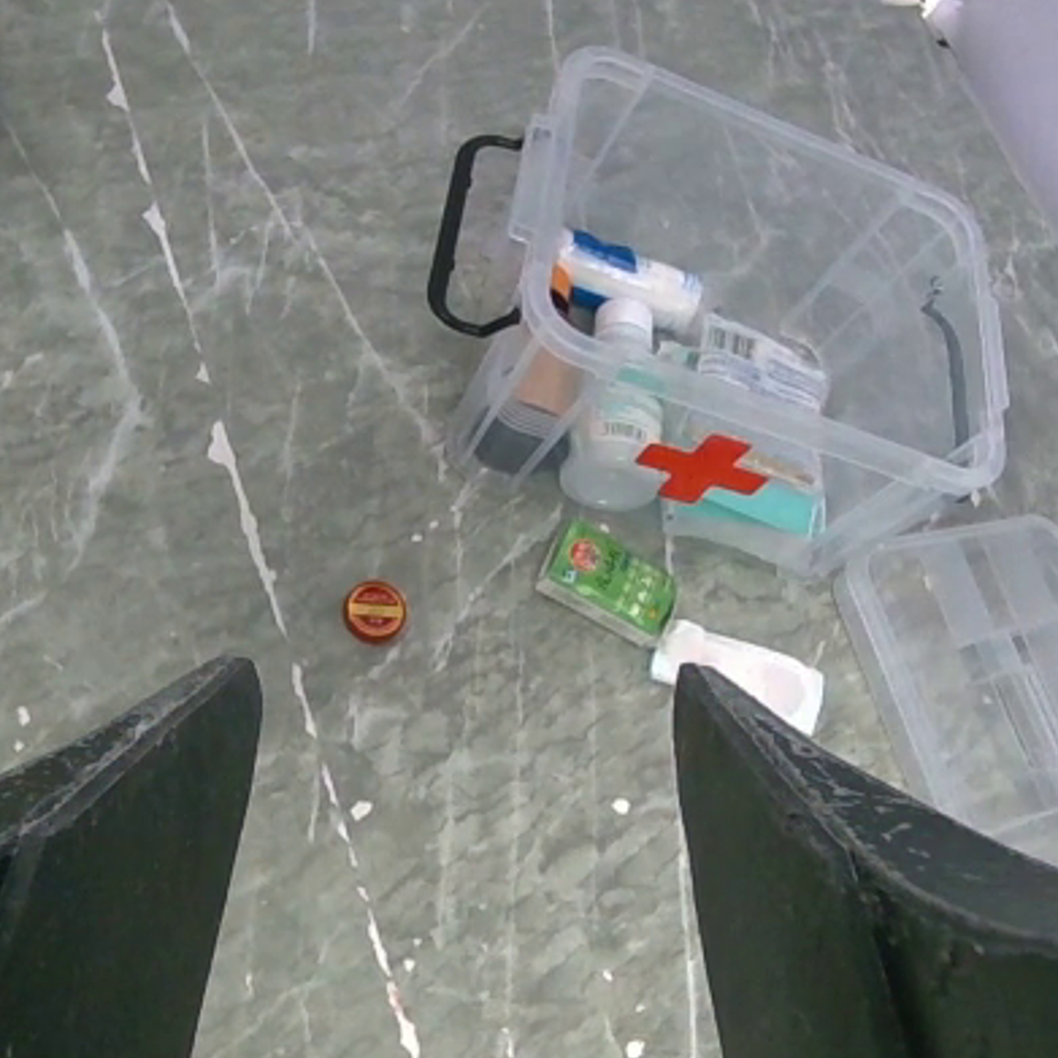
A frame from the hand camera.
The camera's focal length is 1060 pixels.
Prompt: With axes x right, y down, z forward, give the vector in m that goes from the camera to the green packet.
Response: 0.045, 0.009, 0.468

